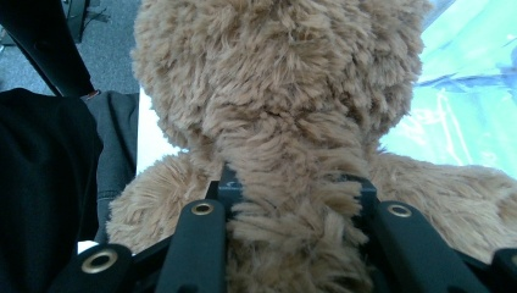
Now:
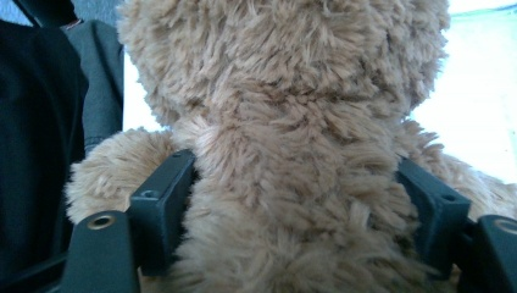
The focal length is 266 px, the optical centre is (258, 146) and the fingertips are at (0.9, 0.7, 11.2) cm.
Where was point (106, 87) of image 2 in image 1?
[118, 148]
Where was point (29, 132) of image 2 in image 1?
[53, 190]
